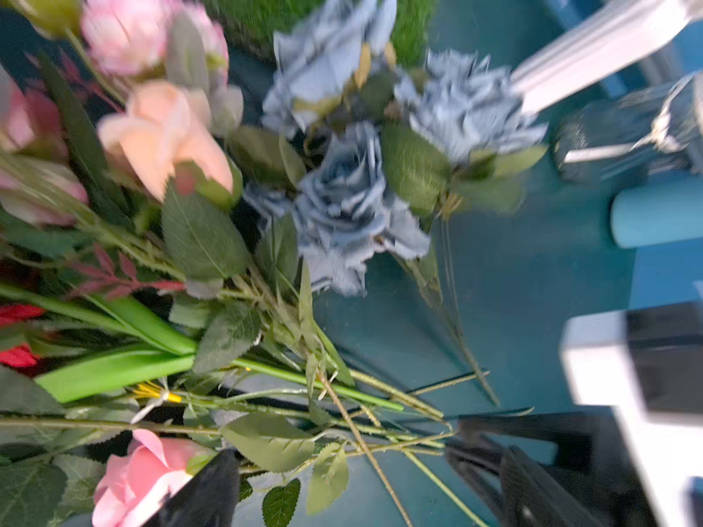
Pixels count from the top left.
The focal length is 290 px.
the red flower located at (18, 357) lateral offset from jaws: left 16.4 cm
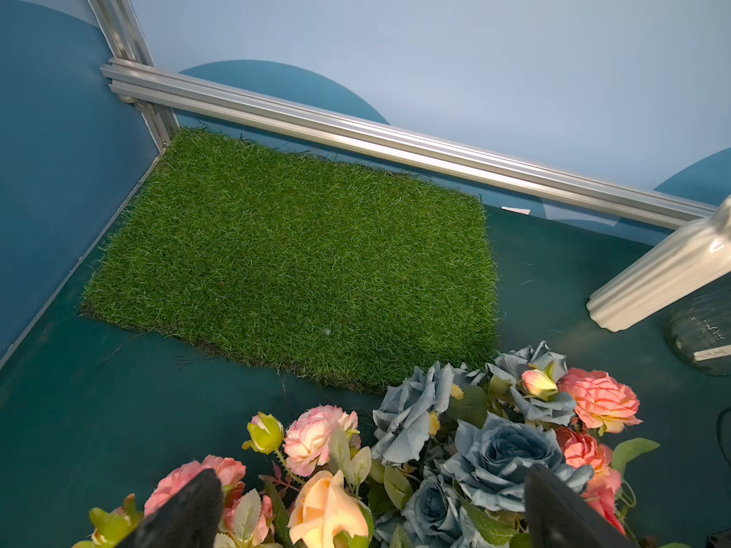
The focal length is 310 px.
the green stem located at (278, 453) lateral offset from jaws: left 7.8 cm
